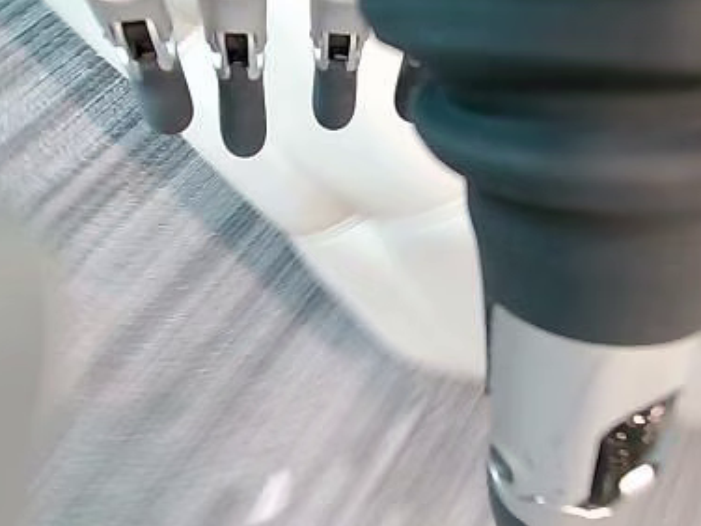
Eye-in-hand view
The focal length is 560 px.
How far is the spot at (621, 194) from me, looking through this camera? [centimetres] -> 5.7 cm
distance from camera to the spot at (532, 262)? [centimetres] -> 6.7 cm
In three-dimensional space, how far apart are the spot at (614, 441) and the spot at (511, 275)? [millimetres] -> 27 mm
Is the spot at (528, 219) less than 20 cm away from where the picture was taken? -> yep
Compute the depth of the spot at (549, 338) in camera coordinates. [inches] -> 2.8 in
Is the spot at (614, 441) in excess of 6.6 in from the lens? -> nope
